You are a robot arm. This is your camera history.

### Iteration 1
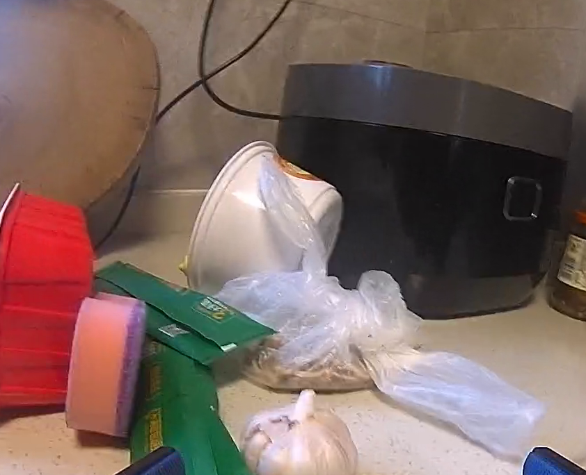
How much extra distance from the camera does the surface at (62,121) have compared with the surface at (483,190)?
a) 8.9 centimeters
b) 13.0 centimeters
a
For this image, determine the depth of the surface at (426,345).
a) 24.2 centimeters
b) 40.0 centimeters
b
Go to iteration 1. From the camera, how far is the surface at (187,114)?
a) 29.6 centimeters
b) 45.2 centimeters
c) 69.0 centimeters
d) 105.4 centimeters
c
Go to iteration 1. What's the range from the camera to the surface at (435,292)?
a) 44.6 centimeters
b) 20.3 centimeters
a

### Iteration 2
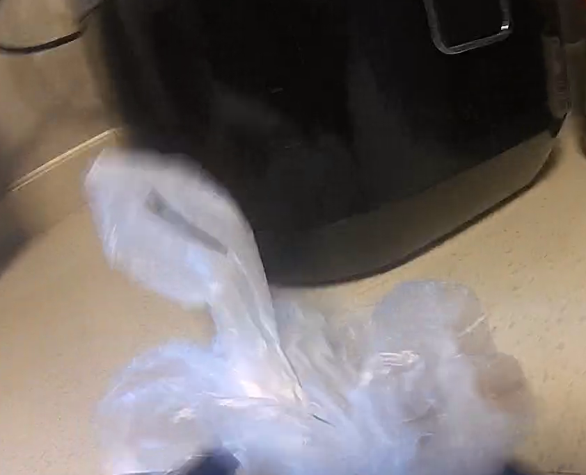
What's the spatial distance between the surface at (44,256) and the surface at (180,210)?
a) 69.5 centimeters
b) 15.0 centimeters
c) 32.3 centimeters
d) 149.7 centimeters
c
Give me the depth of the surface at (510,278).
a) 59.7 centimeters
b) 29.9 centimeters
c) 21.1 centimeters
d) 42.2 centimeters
c
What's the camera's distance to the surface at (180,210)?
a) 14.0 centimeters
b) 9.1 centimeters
a
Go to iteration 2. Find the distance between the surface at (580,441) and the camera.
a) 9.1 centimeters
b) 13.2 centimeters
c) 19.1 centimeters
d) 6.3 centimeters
b
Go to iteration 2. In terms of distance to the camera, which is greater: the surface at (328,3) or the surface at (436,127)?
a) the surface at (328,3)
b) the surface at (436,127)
b
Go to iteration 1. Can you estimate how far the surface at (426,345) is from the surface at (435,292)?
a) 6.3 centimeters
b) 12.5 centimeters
a
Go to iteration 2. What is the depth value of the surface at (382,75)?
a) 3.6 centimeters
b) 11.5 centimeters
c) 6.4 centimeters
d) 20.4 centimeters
d
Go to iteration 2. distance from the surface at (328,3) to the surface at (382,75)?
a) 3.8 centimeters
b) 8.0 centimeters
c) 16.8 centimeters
a
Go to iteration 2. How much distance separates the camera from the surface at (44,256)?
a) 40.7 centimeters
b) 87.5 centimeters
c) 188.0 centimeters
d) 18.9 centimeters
a
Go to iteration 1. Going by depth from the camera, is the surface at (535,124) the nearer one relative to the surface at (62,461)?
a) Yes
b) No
b
